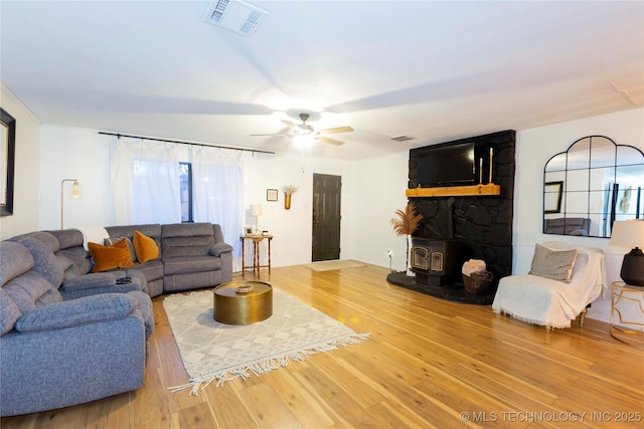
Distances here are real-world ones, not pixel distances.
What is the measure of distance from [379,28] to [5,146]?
3.67 metres

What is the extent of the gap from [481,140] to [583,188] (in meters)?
1.41

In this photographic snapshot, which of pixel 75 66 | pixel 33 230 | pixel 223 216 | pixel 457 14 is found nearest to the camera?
pixel 457 14

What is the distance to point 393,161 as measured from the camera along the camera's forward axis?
6129 mm

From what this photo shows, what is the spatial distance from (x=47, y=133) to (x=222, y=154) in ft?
7.93

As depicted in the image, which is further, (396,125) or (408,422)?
(396,125)

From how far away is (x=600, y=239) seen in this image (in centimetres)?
355

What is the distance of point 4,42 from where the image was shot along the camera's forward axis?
81.2 inches

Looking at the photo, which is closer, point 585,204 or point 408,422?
point 408,422

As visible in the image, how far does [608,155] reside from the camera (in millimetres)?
3473

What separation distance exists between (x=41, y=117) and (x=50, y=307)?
11.1ft

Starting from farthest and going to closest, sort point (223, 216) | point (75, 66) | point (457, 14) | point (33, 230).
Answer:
point (223, 216) > point (33, 230) > point (75, 66) > point (457, 14)

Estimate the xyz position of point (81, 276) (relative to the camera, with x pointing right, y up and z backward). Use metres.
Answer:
(-2.38, -0.62, -2.93)

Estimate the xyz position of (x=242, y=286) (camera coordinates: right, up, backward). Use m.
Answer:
(-0.92, -0.83, -3.39)

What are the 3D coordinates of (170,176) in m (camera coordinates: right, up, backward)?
(-2.56, 0.65, -5.01)

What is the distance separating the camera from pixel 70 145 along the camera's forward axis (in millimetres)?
4375

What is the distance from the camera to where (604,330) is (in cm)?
323

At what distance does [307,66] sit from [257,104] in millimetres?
1046

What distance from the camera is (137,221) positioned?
4.78 metres

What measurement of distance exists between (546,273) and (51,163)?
22.0 ft

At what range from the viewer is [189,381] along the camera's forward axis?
7.23 ft

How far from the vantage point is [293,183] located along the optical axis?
6.40 m

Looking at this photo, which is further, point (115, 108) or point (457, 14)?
point (115, 108)
